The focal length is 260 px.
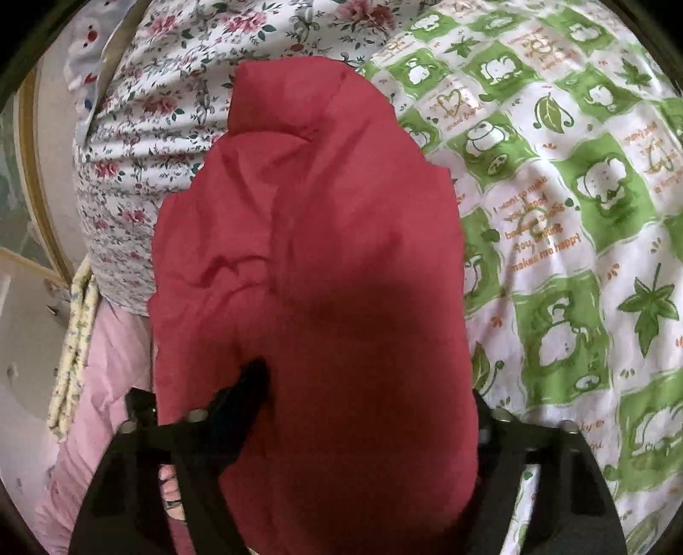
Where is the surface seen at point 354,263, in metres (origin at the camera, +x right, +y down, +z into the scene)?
(0.003, -0.011, 0.098)

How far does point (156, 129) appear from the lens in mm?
208

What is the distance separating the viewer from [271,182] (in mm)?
124

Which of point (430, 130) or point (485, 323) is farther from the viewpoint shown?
point (430, 130)

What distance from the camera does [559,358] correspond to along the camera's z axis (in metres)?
0.07

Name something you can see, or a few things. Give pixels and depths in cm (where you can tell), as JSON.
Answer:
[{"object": "red puffer jacket", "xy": [307, 255], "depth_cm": 10.6}, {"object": "green-checked quilt", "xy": [576, 213]}]

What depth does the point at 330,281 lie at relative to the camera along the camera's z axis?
10.0 cm

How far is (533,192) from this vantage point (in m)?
0.09

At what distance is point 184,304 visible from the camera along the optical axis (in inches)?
4.98

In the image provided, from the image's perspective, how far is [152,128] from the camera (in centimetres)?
20.5

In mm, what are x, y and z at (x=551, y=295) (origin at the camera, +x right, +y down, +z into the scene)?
(78, 1, 78)

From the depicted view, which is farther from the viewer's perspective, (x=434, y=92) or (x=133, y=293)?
(x=133, y=293)

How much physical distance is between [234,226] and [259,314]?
47mm

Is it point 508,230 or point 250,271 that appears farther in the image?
point 250,271

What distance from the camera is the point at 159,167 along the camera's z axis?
0.25 metres

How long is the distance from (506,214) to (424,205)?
0.126ft

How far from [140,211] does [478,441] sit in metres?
0.47

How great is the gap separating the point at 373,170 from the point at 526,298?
84 mm
